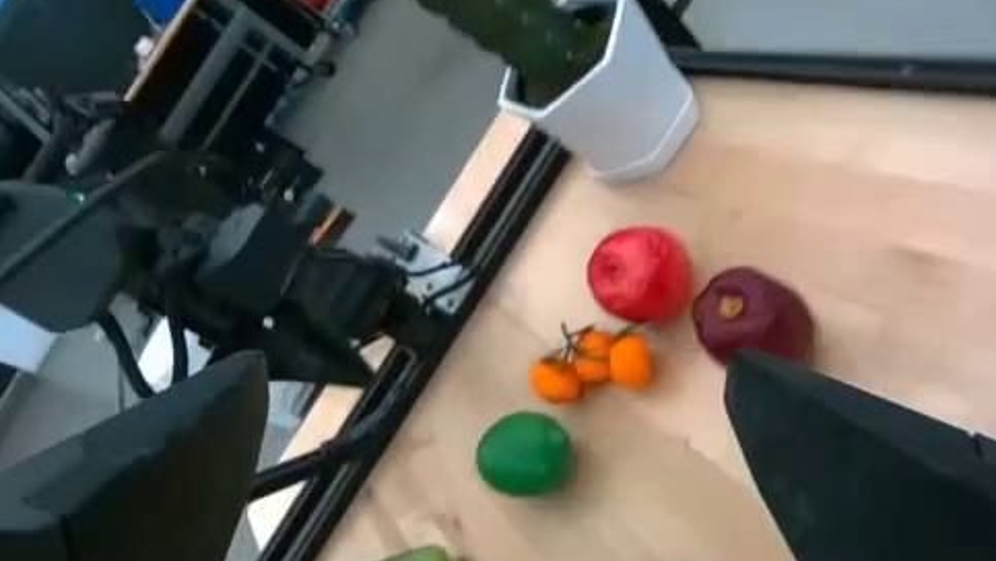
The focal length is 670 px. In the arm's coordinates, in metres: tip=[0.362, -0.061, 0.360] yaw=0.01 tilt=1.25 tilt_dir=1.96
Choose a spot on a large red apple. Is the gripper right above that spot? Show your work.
Large red apple: at (638, 269)
Spot straight below the gripper: below the image
Error right in the image: about -0.119 m
Error up in the image: about 0.269 m
Image right, in the arm's axes = (cos(yaw), sin(yaw)) = (cos(0.01), sin(0.01)) = (1.000, 0.010)
Image up, in the arm's axes = (-sin(yaw), cos(yaw)) = (-0.010, 1.000)
Move = error right * image right + error up * image up = -0.119 * (1.000, 0.010) + 0.269 * (-0.010, 1.000) = (-0.122, 0.268) m
Goal = tip + move = (0.362, -0.061) + (-0.122, 0.268) = (0.240, 0.207) m
Length of the move = sqrt((-0.122)^2 + 0.268^2) = 0.294 m
Lined up (within 0.02 m)? 0.294 >= 0.02, so no
